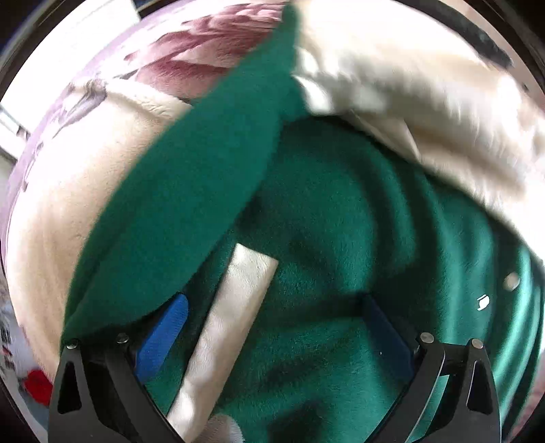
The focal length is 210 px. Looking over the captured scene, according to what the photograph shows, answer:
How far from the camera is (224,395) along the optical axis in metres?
0.09

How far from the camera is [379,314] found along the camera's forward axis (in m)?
0.09

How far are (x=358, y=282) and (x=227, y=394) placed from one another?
98 mm

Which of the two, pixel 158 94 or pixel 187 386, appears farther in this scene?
pixel 158 94

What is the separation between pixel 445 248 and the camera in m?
0.10

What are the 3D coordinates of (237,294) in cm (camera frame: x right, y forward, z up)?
(-2.1, 10.6, -3.3)

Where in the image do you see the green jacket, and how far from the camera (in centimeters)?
(341, 273), 10.4 centimeters

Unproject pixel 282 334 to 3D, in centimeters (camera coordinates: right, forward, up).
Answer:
(0.3, 10.0, -5.3)

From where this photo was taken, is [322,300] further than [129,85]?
No

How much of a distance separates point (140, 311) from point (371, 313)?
0.366ft

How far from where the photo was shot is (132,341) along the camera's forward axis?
0.198 feet

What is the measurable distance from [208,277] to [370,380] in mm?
109

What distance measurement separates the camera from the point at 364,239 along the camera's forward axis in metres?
0.11

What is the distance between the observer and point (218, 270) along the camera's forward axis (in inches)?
4.34

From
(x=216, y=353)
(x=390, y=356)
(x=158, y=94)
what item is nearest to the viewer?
(x=390, y=356)

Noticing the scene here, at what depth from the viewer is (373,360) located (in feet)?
0.30

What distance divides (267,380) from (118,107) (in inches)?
10.33

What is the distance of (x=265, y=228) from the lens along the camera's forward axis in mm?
115
